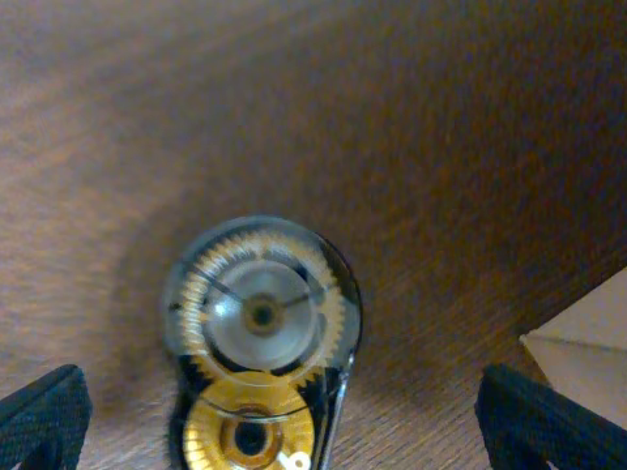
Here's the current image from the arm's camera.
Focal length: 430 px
- how far away is the spot at (165, 26) from the camera in this shot
Answer in inches. Tell me briefly.
- The spot at (165, 26) sits about 4.7 inches away.
- Could you work out the distance between the spot at (129, 334) and the spot at (188, 107)? Answer in inches. Tell me briefly.
- 2.5 inches or so.
- I'd like to know the distance between the spot at (191, 80) and the spot at (165, 26). Answer in inches. Tell me briefly.
- ~0.7 inches
- Judge whether the spot at (191, 80) lies more than 2 inches away from the camera.
- Yes.
- From the spot at (131, 325), how far is the spot at (371, 338)? Answer in inches. Tell me briefly.
- They're about 2.5 inches apart.
- How far is the spot at (571, 294) from where the picture was taken? Answer in inches. Tell me briefly.
- 4.8 inches, roughly.
